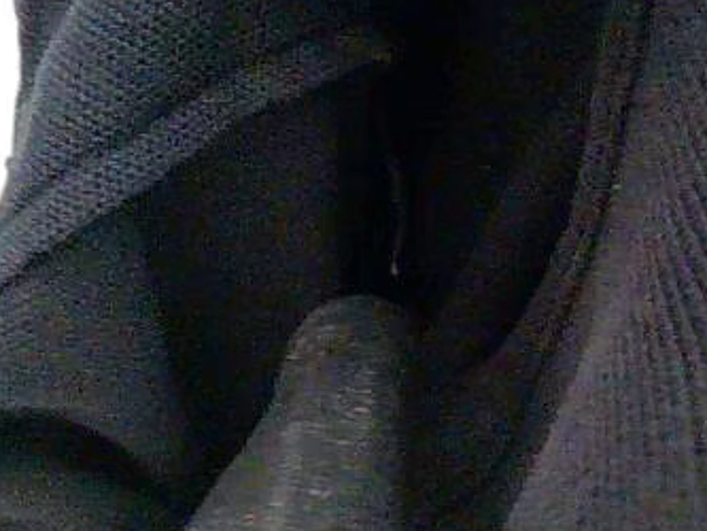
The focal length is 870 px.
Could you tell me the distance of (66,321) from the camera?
3.43 inches

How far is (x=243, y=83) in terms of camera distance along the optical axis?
81 mm

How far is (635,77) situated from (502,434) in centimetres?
3.9

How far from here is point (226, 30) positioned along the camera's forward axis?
0.079m

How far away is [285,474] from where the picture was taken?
61 mm

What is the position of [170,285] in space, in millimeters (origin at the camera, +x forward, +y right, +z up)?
(94, -19, -2)

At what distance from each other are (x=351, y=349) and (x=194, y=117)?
1.00 inches

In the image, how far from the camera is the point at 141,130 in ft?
0.260

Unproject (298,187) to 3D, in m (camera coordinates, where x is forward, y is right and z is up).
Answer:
(0.096, -0.006, 0.008)

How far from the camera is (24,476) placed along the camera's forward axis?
93 mm

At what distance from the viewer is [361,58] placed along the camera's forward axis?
0.088 meters

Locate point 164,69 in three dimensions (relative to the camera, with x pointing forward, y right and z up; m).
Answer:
(0.078, -0.016, 0.017)

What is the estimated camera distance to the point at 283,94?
0.272 ft

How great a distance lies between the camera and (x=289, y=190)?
0.095 m
